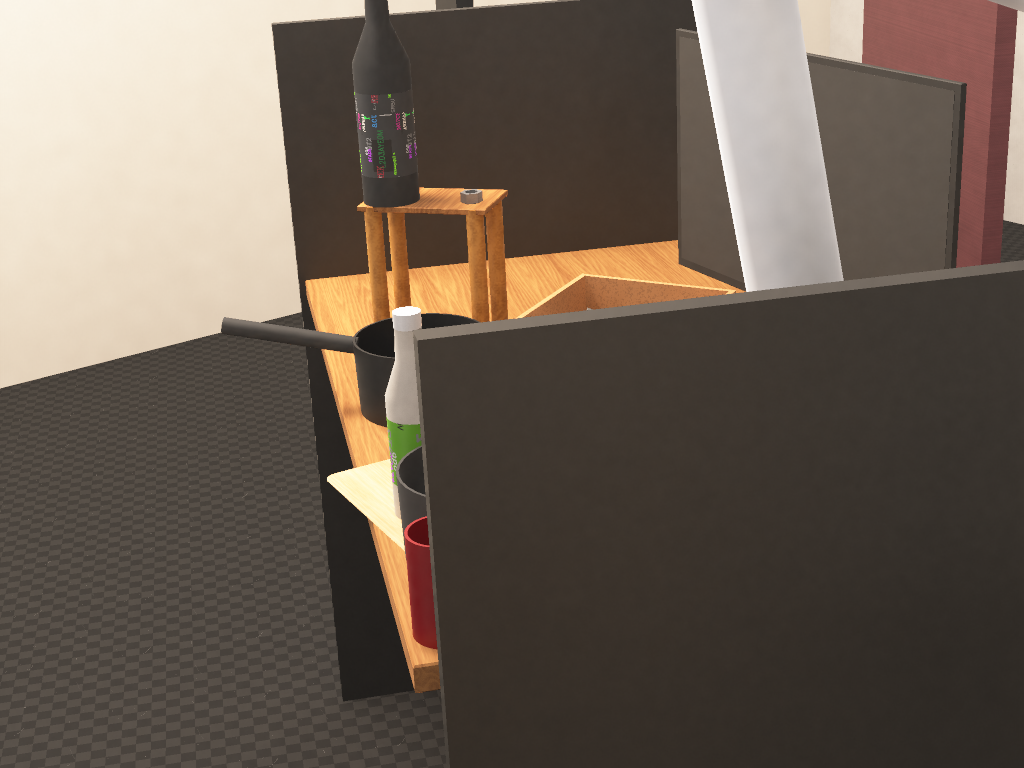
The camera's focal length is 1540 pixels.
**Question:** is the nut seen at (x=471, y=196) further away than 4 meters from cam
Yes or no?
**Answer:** No

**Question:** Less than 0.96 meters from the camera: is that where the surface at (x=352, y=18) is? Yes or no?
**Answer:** No

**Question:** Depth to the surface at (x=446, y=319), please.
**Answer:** ~2.02 meters

